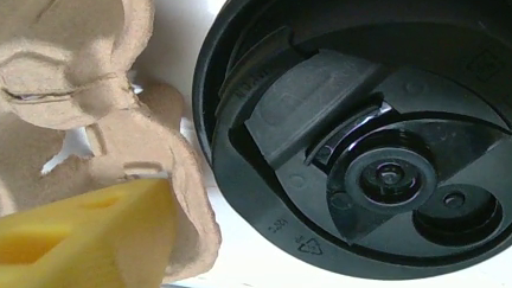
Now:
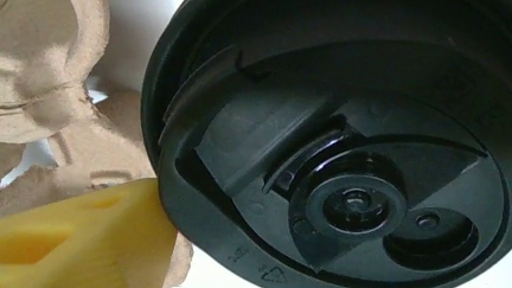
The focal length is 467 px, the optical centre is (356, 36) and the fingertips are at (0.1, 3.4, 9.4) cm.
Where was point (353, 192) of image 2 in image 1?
[387, 165]
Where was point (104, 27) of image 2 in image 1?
[149, 20]
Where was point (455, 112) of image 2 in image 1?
[484, 91]
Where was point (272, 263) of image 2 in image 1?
[308, 235]
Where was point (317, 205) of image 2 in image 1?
[354, 177]
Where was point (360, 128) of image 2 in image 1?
[396, 105]
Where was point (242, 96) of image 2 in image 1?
[291, 73]
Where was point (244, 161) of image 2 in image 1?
[289, 135]
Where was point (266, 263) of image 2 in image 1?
[303, 234]
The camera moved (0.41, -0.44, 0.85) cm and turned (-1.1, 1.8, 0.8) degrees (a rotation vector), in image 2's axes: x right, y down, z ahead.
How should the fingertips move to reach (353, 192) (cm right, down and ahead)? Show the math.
In image 1: (387, 165)
Lens distortion: small
Without the rotation = (387, 165) rotated by (1.1, -1.8, -0.8) degrees = (374, 155)
Disparity in y = 155 - 192 = -37 px
Pixels from centre = 155 - 36 = 119 px
Depth = (focal length · move down - pixels from centre · move ahead) / disparity = (467 · (-0.44) - 119 · 0.85) / (-37) = (-205.48 - 101.15) / (-37) = -306.63 / (-37) = 8.3 cm
Right of the camera = (x - centre x) · depth / focal length = (353 - 356) · 8.3 / 467 = -0.1 cm
Down from the camera = (y - centre y) · depth / focal length = (192 - 36) · 8.3 / 467 = 2.8 cm
Offset = (right, down, depth) - fingertips = (-0.1, 2.8, 8.3) - (0.1, 3.4, 9.4) = (-0.2, -0.6, -1.1) cm
Is that point where the fingertips would close? maybe
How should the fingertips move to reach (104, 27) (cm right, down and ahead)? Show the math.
In image 1: (149, 20)
Lens distortion: small
Without the rotation = (149, 20) rotated by (1.1, -1.8, -0.8) degrees = (131, 14)
Disparity in x = 131 - 104 = 27 px
Pixels from centre = 131 - 356 = -225 px
Depth = (focal length · move right - pixels from centre · move ahead) / disparity = (467 · 0.41 - (-225) · 0.85) / 27 = (191.47 - (-191.25)) / 27 = 382.72 / 27 = 14.2 cm
Right of the camera = (x - centre x) · depth / focal length = (104 - 356) · 14.2 / 467 = -7.7 cm
Down from the camera = (y - centre y) · depth / focal length = (27 - 36) · 14.2 / 467 = -0.3 cm
Offset = (right, down, depth) - fingertips = (-7.7, -0.3, 14.2) - (0.1, 3.4, 9.4) = (-7.8, -3.7, 4.8) cm
Is that point where the fingertips would close? no
